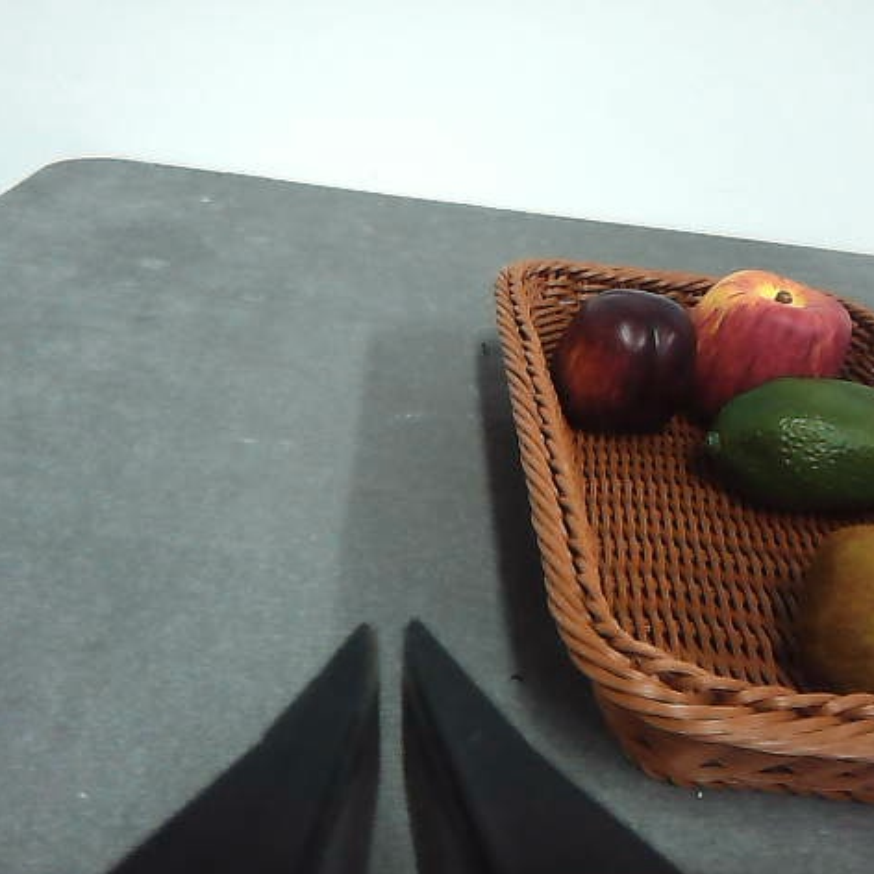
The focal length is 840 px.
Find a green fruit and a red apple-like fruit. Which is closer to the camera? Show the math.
Green fruit: pixel (799, 443), depth: about 32.9 cm
Red apple-like fruit: pixel (767, 328), depth: about 36.6 cm
Depths: 32.9 < 36.6
Closer to the camera: green fruit
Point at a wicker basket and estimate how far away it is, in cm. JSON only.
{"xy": [671, 574], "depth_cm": 31.3}
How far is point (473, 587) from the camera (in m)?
0.307
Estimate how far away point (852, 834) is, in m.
0.239
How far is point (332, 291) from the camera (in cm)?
52.4
